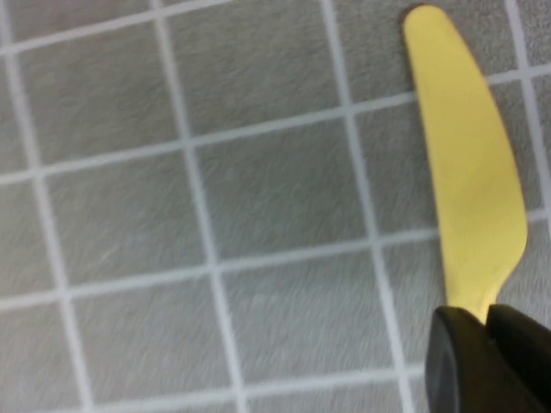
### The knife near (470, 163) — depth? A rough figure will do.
It's 6 inches away.

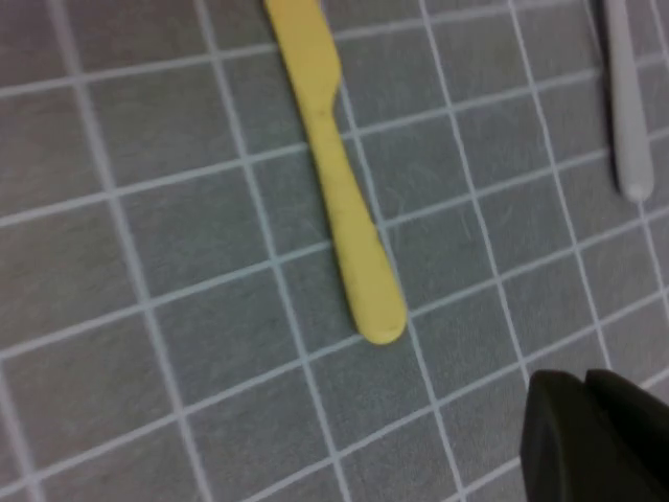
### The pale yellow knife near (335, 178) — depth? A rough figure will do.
It's 10 inches away.

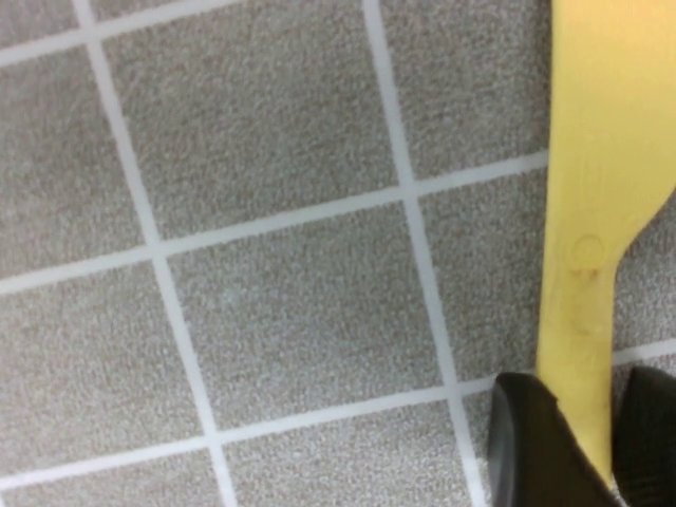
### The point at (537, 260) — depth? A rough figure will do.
It's 5 inches away.

